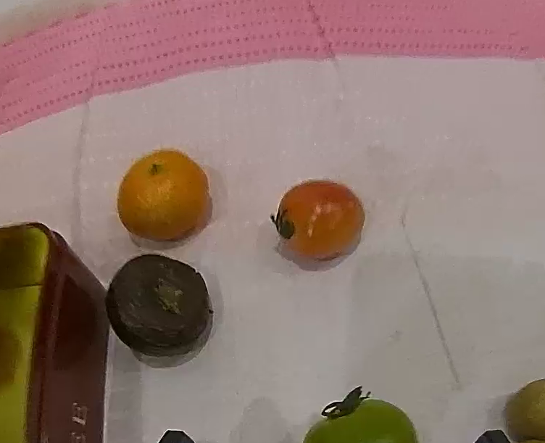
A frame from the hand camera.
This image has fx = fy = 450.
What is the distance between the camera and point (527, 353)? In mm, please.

154

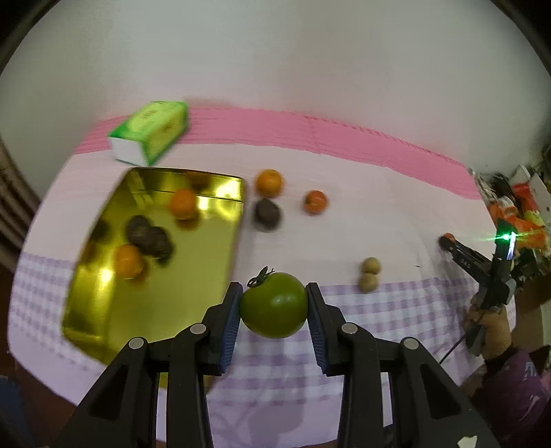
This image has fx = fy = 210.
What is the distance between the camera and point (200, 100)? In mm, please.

400

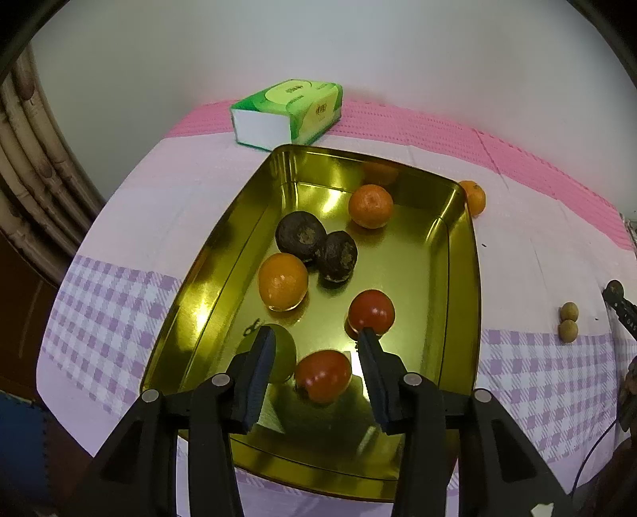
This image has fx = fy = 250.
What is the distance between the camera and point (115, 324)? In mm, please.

166

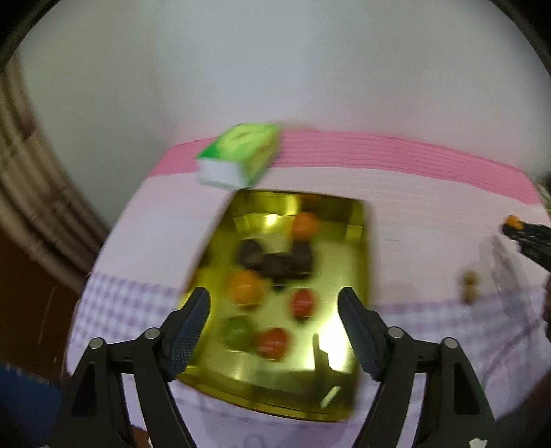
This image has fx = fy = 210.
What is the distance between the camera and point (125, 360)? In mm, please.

52

